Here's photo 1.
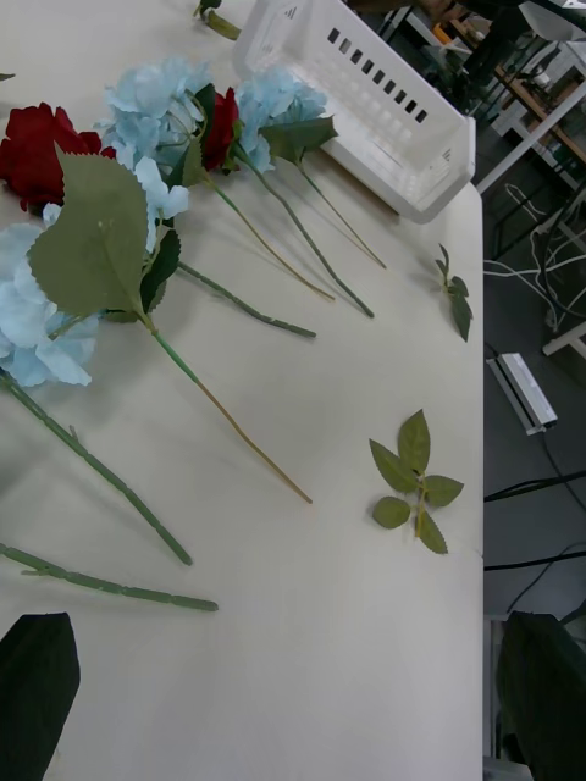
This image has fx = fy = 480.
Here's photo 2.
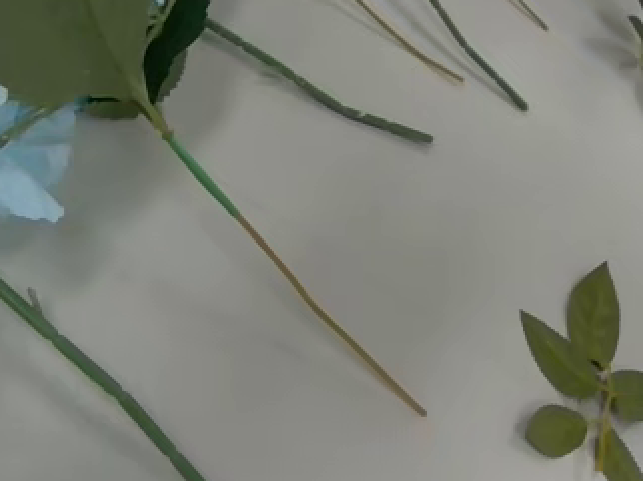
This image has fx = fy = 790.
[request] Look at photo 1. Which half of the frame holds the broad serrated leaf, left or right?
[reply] right
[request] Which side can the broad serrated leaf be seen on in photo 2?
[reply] right
